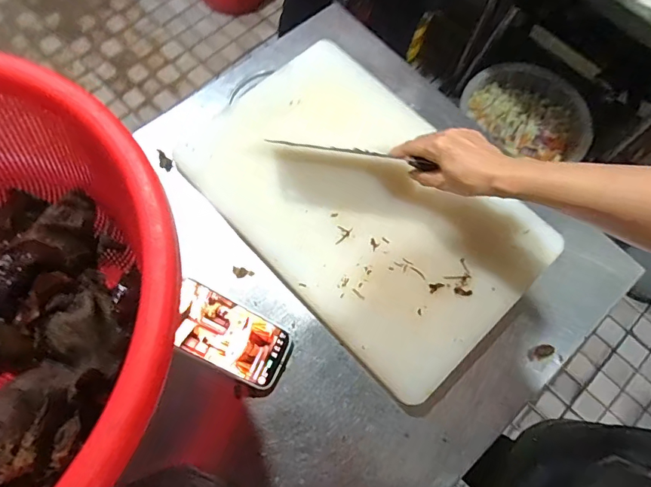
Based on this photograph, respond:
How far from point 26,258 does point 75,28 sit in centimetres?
158.0

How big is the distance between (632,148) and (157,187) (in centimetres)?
151.7

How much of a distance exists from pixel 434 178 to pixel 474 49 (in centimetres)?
126.8

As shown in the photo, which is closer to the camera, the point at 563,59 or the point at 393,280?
the point at 393,280

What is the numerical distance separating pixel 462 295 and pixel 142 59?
1518mm

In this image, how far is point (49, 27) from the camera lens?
5.179 feet

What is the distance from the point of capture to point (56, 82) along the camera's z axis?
1.170ft

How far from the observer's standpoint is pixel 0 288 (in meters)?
0.376

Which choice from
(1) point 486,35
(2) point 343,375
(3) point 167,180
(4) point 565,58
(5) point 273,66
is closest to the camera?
(2) point 343,375

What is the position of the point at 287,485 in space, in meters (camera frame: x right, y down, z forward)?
(-0.041, 0.264, 0.494)

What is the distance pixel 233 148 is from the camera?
23.97 inches

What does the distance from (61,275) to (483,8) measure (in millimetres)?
1464

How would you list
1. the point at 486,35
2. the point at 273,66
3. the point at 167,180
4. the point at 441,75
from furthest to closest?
the point at 441,75 → the point at 486,35 → the point at 273,66 → the point at 167,180

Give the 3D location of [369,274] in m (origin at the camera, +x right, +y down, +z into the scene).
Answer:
(0.053, 0.039, 0.565)

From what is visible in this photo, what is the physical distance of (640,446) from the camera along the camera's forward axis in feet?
1.531

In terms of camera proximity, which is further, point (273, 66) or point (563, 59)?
point (563, 59)

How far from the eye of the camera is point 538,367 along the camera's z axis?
1.846 feet

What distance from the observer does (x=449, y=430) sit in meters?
0.532

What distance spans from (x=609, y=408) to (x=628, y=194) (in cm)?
118.0

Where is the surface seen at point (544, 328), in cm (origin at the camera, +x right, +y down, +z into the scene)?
(27.1, 10.6, 58.1)

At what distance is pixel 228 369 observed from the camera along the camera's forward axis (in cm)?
49.8

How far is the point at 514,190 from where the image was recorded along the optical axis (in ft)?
1.520

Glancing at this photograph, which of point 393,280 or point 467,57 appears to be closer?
point 393,280
